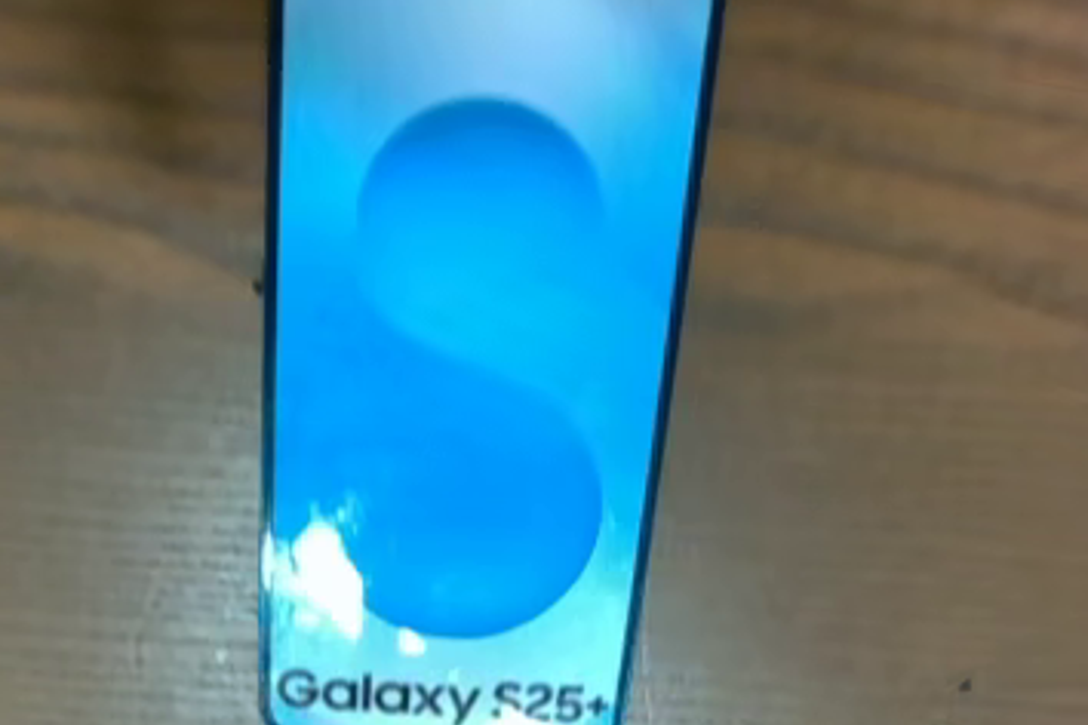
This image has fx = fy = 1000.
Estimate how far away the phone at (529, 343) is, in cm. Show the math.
Real size ≈ 7.4 cm
Edge pixels: (269, 326), (674, 353)
Size in the image = √((674 - 269)² + (353 - 326)²) = 406 px
Distance = focal length · real size / size in the image = 1000 · 7.4 / 406 = 18.2 cm
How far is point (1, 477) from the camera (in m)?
0.198
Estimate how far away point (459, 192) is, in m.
0.173
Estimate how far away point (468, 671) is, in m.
0.202
